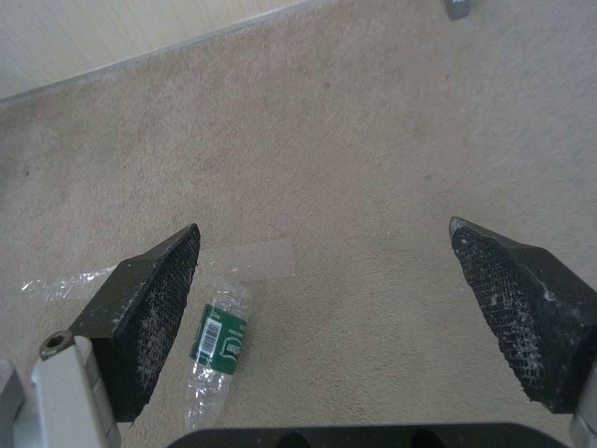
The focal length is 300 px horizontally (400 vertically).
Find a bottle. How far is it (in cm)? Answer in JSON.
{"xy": [217, 348], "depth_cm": 36.7}
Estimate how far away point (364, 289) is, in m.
0.384
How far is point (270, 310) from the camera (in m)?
0.400
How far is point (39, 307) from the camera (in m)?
0.514
